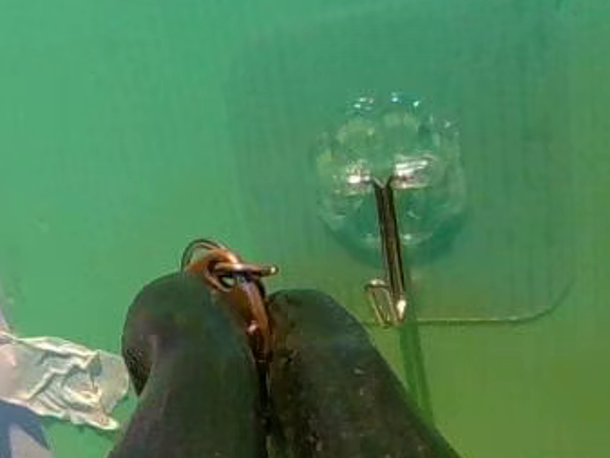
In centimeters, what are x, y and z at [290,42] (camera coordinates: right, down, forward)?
(-0.3, -3.2, 13.0)

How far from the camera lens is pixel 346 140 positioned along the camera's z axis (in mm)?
132

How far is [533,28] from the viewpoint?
4.68 inches

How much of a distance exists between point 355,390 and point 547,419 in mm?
80

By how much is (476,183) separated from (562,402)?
4.4 centimetres

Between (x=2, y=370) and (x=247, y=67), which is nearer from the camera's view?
(x=247, y=67)

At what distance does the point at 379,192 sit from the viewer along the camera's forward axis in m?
0.133

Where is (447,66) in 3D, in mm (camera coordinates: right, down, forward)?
(22, -26, 124)

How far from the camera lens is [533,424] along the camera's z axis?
0.463 ft

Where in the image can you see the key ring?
[230, 268]

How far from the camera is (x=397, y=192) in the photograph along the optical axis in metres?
0.132

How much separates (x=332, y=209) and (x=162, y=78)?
41 millimetres

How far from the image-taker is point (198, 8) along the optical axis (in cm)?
13.2

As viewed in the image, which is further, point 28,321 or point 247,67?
point 28,321

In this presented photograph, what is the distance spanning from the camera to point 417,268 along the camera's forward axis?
0.137 meters

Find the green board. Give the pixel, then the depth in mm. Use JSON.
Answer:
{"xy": [563, 438], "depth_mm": 140}

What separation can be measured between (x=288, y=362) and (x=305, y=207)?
2.38 inches

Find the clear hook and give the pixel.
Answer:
[390, 214]

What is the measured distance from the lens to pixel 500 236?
0.131 m

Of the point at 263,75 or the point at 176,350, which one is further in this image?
the point at 263,75
